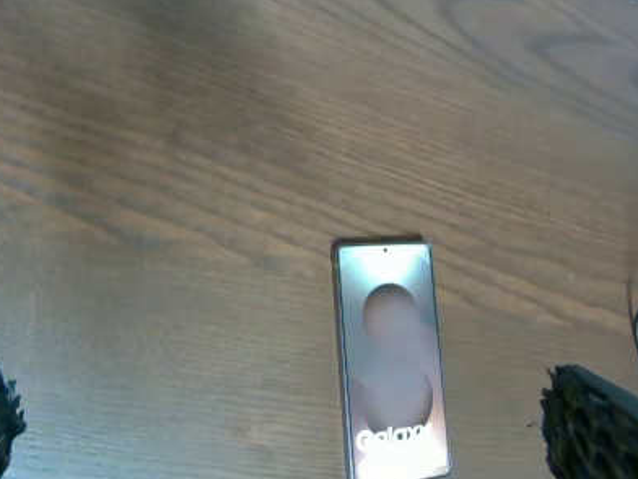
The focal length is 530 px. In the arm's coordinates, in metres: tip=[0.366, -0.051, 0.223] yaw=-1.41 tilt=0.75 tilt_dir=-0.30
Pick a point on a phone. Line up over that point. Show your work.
Phone: pixel (396, 432)
Spot straight below the gripper: (109, 344)
Gap right in the image ≈ 0.188 m
Gap up in the image ≈ -0.058 m
Image right, in the arm's axes = (cos(yaw), sin(yaw)) = (cos(-1.41), sin(-1.41)) = (0.160, -0.987)
Image up, in the arm's axes = (-sin(yaw), cos(yaw)) = (0.987, 0.160)
Move = gap right × image right + gap up × image up = 0.188 × (0.160, -0.987) + (-0.058) × (0.987, 0.160) = (-0.027, -0.195) m
New position = tip + move = (0.366, -0.051) + (-0.027, -0.195) = (0.339, -0.246) m
Distance to move = √((-0.027)² + (-0.195)²) = 0.197 m
Already lined up (within 0.02 m)? 0.197 ≥ 0.02, so no
